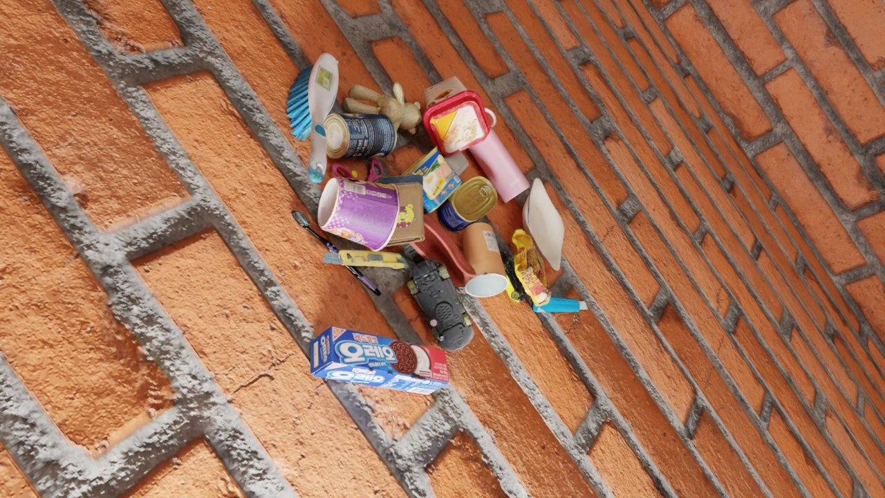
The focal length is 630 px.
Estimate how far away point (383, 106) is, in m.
1.14
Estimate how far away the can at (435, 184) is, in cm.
115.2
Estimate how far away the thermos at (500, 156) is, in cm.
133.0
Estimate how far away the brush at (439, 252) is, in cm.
108.6
